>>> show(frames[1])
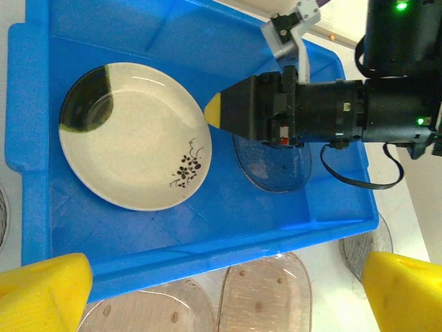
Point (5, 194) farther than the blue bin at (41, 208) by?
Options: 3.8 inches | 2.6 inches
2.6 inches
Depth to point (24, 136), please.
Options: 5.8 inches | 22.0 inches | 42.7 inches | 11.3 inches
5.8 inches
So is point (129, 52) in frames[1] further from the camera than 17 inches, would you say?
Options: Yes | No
No
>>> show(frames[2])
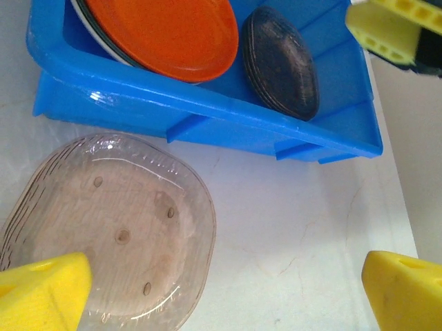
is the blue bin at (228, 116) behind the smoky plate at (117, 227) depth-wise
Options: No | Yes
No
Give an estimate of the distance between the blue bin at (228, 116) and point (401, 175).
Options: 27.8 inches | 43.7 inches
27.8 inches
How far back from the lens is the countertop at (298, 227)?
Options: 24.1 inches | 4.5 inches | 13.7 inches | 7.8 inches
13.7 inches
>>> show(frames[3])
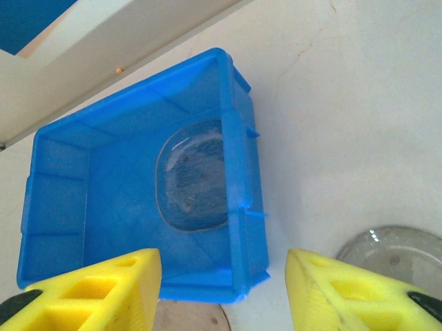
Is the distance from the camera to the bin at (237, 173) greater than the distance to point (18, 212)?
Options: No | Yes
No
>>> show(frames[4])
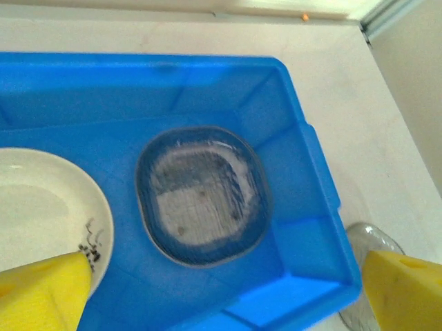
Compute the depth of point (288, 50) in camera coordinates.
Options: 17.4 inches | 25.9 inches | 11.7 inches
17.4 inches
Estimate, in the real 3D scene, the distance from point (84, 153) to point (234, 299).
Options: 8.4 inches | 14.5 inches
8.4 inches
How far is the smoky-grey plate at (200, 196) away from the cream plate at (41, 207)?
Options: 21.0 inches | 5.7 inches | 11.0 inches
5.7 inches
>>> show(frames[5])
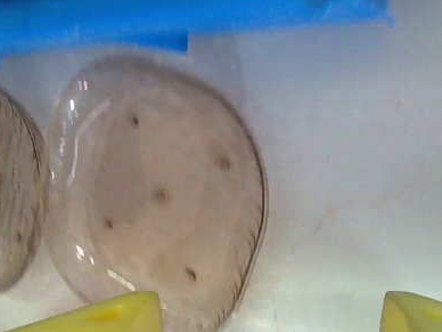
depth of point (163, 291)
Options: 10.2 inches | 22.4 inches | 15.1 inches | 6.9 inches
10.2 inches
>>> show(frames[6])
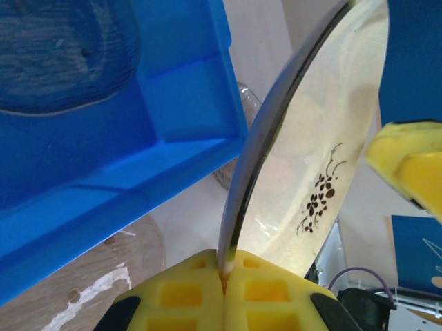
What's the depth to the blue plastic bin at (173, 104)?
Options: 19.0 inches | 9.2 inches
9.2 inches
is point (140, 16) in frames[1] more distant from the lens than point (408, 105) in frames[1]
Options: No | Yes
Yes
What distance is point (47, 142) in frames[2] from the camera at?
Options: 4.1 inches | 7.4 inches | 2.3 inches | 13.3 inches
7.4 inches
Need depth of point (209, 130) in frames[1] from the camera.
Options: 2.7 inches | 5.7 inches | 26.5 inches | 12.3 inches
12.3 inches
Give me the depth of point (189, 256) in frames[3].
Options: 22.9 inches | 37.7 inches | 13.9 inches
13.9 inches
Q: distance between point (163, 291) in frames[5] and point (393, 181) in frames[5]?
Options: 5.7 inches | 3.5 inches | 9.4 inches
5.7 inches
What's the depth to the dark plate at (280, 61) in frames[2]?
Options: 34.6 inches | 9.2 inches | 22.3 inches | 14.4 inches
14.4 inches
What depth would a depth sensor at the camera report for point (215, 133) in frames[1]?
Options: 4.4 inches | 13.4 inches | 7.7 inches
13.4 inches
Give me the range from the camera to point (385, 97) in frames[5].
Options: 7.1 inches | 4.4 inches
7.1 inches
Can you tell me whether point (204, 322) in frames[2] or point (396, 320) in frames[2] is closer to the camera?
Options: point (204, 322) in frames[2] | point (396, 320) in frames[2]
point (396, 320) in frames[2]
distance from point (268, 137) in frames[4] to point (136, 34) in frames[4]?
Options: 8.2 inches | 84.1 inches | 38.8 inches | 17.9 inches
8.2 inches
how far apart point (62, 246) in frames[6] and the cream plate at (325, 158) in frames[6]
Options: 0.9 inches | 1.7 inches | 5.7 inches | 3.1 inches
5.7 inches
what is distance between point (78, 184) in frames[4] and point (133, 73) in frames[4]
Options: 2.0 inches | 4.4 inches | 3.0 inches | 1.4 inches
4.4 inches
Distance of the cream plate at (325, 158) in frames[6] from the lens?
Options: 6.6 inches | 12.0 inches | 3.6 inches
6.6 inches
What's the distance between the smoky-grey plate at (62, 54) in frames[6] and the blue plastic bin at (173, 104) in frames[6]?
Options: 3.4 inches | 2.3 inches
3.4 inches
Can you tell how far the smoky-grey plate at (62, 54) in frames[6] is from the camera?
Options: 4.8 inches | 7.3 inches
7.3 inches
